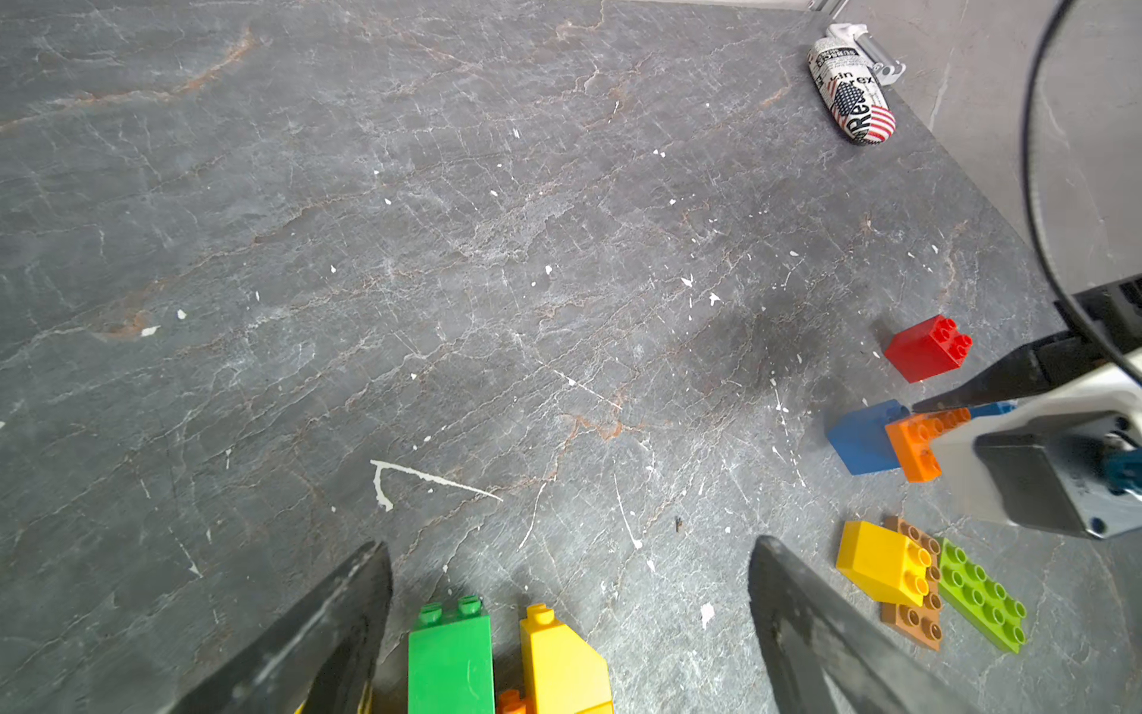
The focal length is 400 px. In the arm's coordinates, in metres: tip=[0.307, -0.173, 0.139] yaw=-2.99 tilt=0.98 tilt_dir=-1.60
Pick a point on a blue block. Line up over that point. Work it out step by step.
Blue block: pixel (858, 437)
Where the gripper would land: (504, 568)
Gap right in the image ≈ 0.229 m
Gap up in the image ≈ 0.071 m
Image right, in the arm's axes = (cos(yaw), sin(yaw)) = (cos(-2.99), sin(-2.99)) = (-0.989, -0.151)
Image up, in the arm's axes = (-sin(yaw), cos(yaw)) = (0.151, -0.989)
Move = gap right * image right + gap up * image up = 0.229 * (-0.989, -0.151) + 0.071 * (0.151, -0.989) = (-0.216, -0.105) m
Goal = tip + move = (0.307, -0.173) + (-0.216, -0.105) = (0.091, -0.278) m
Length of the move = sqrt((-0.216)^2 + (-0.105)^2) = 0.240 m
Lined up before the move (within 0.02 m)? 0.240 >= 0.02, so no
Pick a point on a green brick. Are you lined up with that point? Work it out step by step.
Green brick: pixel (977, 596)
Where the gripper would land: (504, 568)
Gap right in the image ≈ 0.308 m
Gap up in the image ≈ -0.017 m
Image right, in the arm's axes = (cos(yaw), sin(yaw)) = (cos(-2.99), sin(-2.99)) = (-0.989, -0.151)
Image up, in the arm's axes = (-sin(yaw), cos(yaw)) = (0.151, -0.989)
Move = gap right * image right + gap up * image up = 0.308 * (-0.989, -0.151) + (-0.017) * (0.151, -0.989) = (-0.307, -0.030) m
Goal = tip + move = (0.307, -0.173) + (-0.307, -0.030) = (0.000, -0.203) m
Length of the move = sqrt((-0.307)^2 + (-0.030)^2) = 0.308 m
Lined up (within 0.02 m)? 0.308 >= 0.02, so no
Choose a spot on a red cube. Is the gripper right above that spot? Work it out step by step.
Red cube: pixel (925, 350)
Where the gripper would land: (504, 568)
Gap right in the image ≈ 0.319 m
Gap up in the image ≈ 0.140 m
Image right, in the arm's axes = (cos(yaw), sin(yaw)) = (cos(-2.99), sin(-2.99)) = (-0.989, -0.151)
Image up, in the arm's axes = (-sin(yaw), cos(yaw)) = (0.151, -0.989)
Move = gap right * image right + gap up * image up = 0.319 * (-0.989, -0.151) + 0.140 * (0.151, -0.989) = (-0.294, -0.187) m
Goal = tip + move = (0.307, -0.173) + (-0.294, -0.187) = (0.013, -0.360) m
Length of the move = sqrt((-0.294)^2 + (-0.187)^2) = 0.348 m
Lined up (within 0.02 m)? 0.348 >= 0.02, so no
